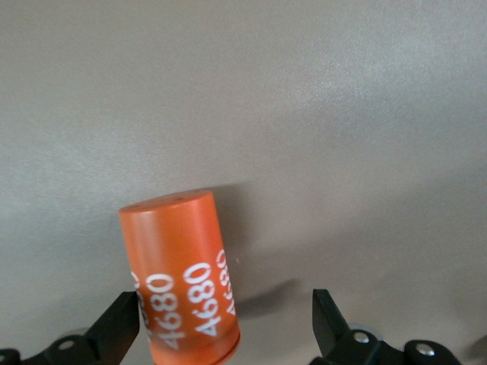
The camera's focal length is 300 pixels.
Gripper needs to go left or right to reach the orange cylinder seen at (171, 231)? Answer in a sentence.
To line up with the orange cylinder, the gripper must shift left.
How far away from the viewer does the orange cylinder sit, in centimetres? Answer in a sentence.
The z-distance from the camera to the orange cylinder is 12.5 cm.
